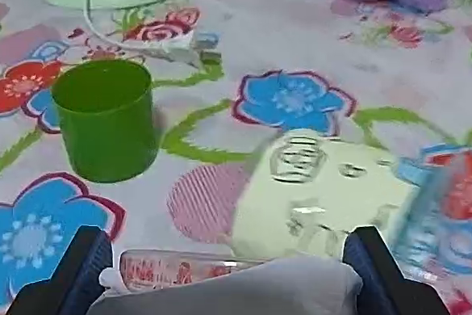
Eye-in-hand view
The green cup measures 4.7 centimeters across.
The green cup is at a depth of 23.2 centimeters.
